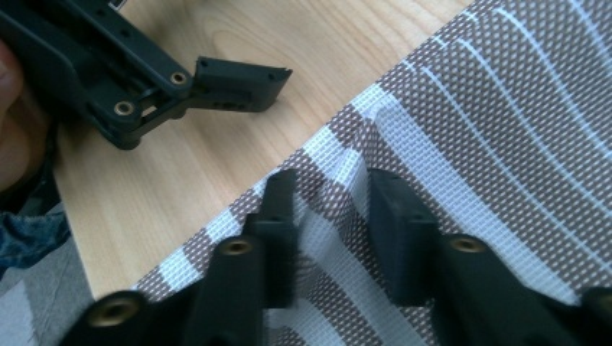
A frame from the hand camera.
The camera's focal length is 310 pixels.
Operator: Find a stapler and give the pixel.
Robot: I can't tell, because I don't see any stapler.
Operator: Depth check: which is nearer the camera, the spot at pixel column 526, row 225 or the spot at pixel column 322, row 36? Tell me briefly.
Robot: The spot at pixel column 526, row 225 is nearer the lens.
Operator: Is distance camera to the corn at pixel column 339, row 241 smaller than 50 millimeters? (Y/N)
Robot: I can't see the corn here.
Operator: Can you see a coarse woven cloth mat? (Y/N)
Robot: Y
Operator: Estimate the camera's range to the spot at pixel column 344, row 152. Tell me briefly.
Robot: Approximately 90 millimeters.
